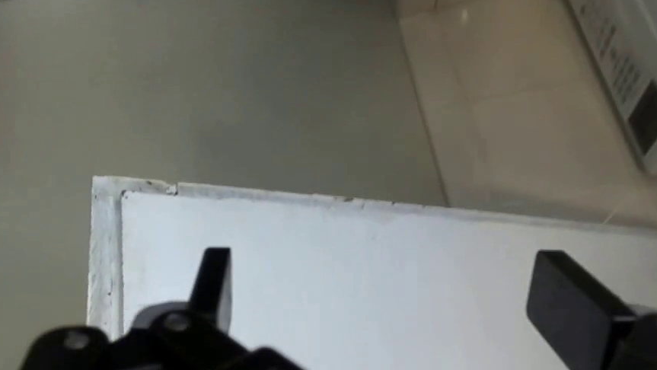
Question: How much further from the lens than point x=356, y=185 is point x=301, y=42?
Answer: Close to 0.108 metres.

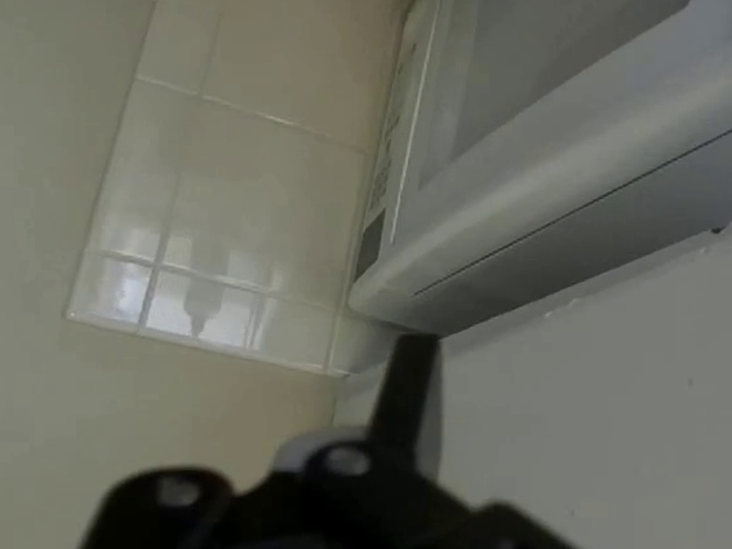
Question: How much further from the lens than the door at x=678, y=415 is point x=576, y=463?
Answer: Close to 0.057 metres.

